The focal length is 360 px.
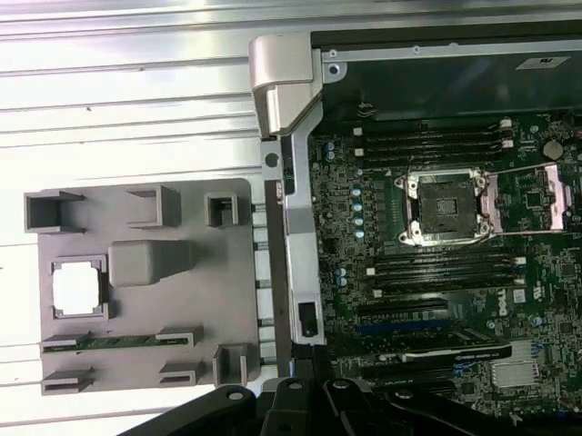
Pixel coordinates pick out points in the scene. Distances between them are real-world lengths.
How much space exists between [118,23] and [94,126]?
0.115 metres

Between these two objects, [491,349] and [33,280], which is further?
[33,280]

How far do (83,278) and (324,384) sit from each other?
31.0cm

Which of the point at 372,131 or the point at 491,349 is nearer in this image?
the point at 491,349

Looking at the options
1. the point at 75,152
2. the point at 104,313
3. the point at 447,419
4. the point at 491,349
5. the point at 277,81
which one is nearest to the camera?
the point at 447,419

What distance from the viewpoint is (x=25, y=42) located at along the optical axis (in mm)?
378

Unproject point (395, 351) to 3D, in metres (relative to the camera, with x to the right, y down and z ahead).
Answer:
(0.087, 0.106, 0.295)

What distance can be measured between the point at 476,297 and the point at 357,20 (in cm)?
31.9

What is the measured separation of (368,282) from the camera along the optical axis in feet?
1.133

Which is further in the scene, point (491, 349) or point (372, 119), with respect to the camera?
point (372, 119)

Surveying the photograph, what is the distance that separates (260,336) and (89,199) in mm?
225

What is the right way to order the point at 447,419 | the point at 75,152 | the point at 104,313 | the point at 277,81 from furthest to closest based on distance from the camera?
the point at 75,152 > the point at 104,313 > the point at 277,81 > the point at 447,419

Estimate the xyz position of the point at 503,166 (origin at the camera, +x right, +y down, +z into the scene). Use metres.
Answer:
(0.220, -0.058, 0.367)

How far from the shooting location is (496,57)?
22.4 cm

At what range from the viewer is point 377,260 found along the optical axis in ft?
1.168

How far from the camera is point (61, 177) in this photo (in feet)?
1.221

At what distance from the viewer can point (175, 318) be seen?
1.194ft

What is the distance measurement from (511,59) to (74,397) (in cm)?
48.0

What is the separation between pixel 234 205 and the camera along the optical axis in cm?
33.4

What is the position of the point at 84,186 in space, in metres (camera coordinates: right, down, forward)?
(-0.211, -0.038, 0.368)

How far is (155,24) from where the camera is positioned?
382 millimetres

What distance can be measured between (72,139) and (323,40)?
0.297 meters

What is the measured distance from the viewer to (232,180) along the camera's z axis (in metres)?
0.373
